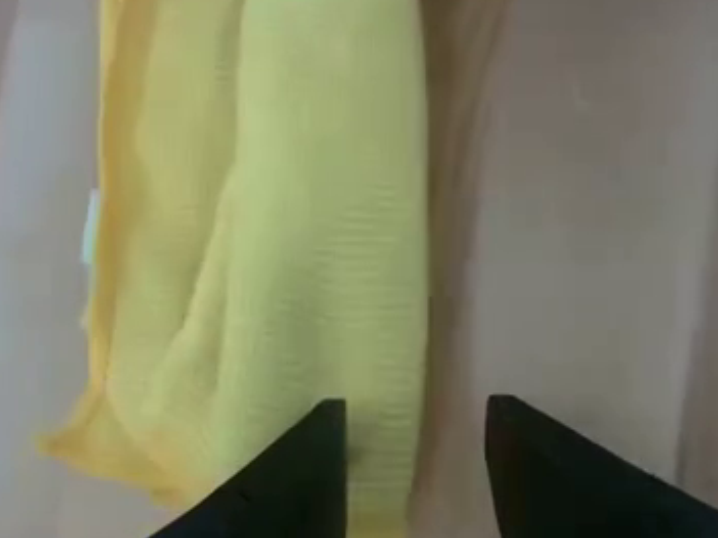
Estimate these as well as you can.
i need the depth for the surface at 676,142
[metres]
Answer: 0.131 metres
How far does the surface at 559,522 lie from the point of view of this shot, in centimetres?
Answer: 7.5 centimetres
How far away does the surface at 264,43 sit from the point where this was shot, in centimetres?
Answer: 11.0 centimetres
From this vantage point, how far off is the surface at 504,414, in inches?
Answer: 3.8 inches
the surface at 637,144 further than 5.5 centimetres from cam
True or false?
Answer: true
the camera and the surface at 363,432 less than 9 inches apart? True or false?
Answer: true
